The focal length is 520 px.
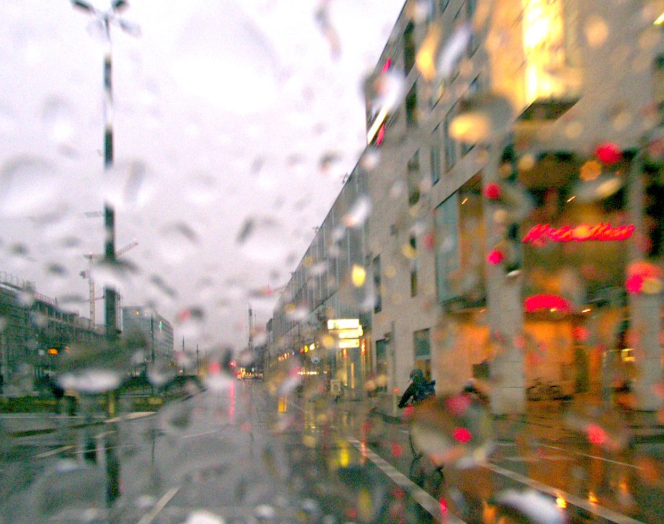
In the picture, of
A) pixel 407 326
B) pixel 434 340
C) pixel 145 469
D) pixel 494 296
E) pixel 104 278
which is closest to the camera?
pixel 145 469

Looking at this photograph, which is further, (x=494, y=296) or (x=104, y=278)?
(x=494, y=296)

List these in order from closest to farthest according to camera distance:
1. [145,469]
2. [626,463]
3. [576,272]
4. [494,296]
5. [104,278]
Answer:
[145,469] < [626,463] < [104,278] < [494,296] < [576,272]

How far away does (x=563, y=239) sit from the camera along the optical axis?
2018 cm

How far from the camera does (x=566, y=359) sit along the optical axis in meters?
26.0

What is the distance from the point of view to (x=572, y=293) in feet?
76.2

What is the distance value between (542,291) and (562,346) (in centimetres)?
437

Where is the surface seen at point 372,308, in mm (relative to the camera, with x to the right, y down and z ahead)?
(2604, 3255, 36196)

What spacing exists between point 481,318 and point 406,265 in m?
6.18

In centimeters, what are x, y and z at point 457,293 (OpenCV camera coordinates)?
(526, 144, 2321)

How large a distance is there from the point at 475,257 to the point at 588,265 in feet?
15.9

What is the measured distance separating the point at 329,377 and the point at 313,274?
6009 millimetres

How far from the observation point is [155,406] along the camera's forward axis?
2224cm

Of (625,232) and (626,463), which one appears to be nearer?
(626,463)

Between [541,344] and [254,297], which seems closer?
[541,344]

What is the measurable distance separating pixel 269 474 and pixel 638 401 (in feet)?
56.0

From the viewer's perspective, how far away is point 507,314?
1928cm

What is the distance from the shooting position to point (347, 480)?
28.2 m

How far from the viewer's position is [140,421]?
51.5 ft

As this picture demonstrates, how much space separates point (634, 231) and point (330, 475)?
18.5 m

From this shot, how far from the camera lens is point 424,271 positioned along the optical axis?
26810 mm

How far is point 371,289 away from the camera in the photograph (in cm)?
3040

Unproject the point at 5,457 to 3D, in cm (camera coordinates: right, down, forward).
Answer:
(-820, 473, 1149)
